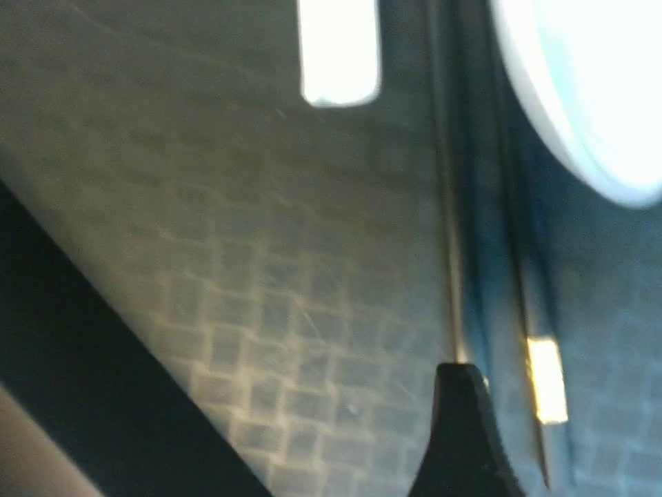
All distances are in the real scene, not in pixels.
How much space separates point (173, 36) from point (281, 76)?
2.4 centimetres

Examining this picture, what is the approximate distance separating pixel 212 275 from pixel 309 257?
2.4 centimetres

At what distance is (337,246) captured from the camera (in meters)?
0.144

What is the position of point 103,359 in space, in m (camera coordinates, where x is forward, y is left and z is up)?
(0.144, 0.052, -0.025)

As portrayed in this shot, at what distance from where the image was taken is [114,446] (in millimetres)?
138

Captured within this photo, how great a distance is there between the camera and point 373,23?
12.6 cm

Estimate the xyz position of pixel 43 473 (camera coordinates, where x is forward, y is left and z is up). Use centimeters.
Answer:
(13.1, 5.9, -4.7)

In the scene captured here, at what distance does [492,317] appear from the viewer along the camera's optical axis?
0.144m

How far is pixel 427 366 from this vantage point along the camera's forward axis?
0.488ft

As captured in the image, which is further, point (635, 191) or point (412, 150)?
point (412, 150)

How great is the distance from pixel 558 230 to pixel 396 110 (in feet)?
0.149

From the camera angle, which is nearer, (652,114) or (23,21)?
(652,114)

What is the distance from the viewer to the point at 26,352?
0.437 ft

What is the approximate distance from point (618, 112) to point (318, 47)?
0.194ft

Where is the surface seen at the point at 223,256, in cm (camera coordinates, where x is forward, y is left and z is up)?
(14.7, 2.5, -0.2)

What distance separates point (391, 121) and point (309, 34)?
25 mm

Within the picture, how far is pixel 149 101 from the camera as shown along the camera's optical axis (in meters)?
0.140

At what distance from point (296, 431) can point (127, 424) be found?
40mm

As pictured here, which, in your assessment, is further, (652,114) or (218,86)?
(218,86)

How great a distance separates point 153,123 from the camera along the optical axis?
141 millimetres

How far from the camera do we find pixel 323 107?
0.137 m
